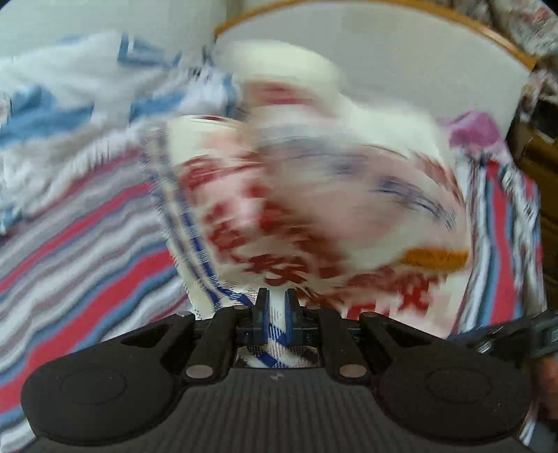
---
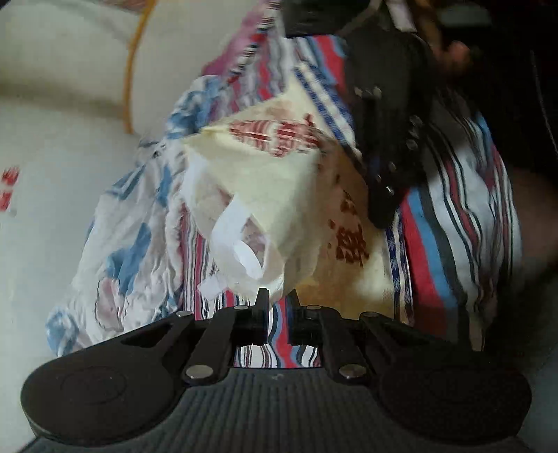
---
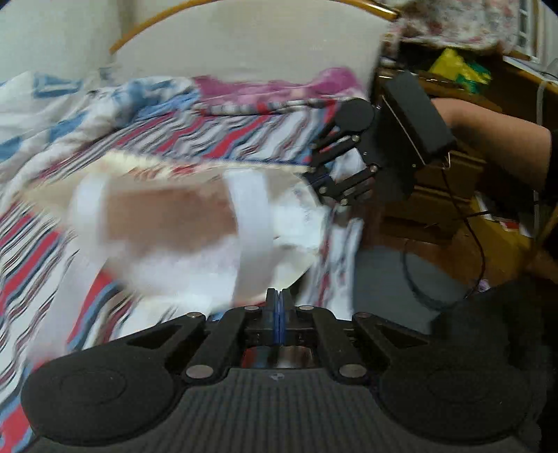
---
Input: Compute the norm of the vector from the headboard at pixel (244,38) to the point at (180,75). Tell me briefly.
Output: 13.0 inches
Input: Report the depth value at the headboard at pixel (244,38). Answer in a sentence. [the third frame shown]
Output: I'd estimate 30.1 inches.
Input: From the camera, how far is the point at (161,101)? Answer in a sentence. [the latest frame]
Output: Its depth is about 25.3 inches.
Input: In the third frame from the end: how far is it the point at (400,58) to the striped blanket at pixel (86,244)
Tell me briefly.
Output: 34.7 inches or so.
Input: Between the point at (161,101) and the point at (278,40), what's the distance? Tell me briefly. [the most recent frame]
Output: Roughly 17.9 inches in a straight line.
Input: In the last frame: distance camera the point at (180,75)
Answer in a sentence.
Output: Its depth is about 36.0 inches.
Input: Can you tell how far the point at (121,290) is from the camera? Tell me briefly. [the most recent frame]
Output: Maybe 8.2 inches.
